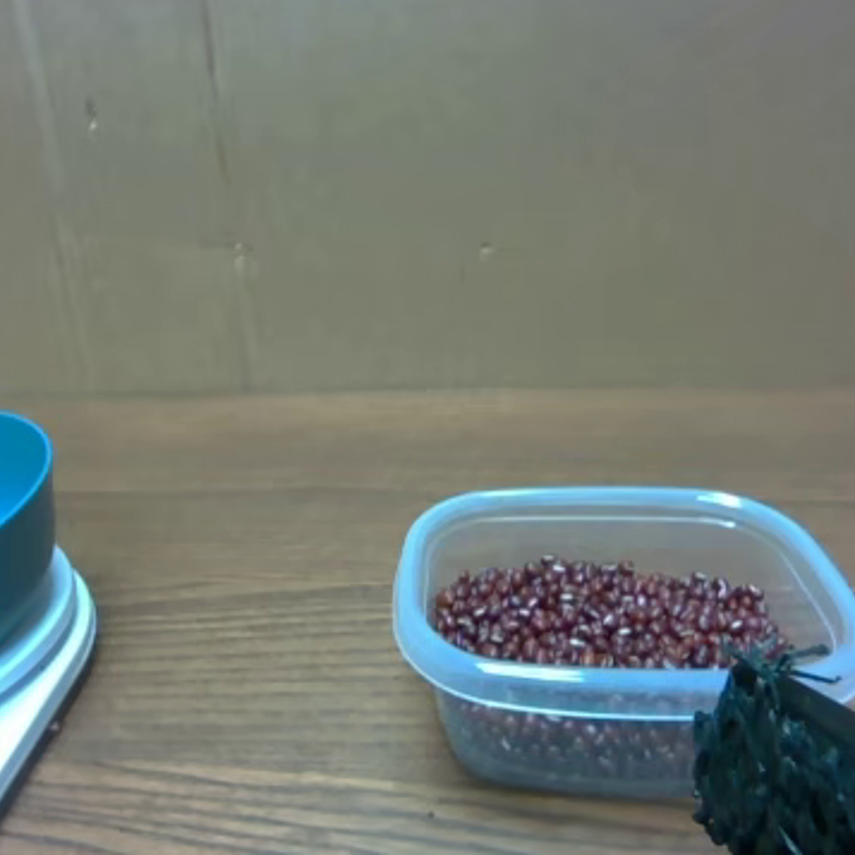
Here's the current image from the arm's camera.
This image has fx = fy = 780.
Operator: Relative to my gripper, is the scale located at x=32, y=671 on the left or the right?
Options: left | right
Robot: left
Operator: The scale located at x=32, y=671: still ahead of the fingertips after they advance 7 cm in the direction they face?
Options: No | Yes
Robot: Yes
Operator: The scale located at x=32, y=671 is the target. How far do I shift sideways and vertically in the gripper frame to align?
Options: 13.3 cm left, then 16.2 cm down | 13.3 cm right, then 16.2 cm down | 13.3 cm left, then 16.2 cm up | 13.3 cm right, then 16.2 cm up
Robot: 13.3 cm left, then 16.2 cm down
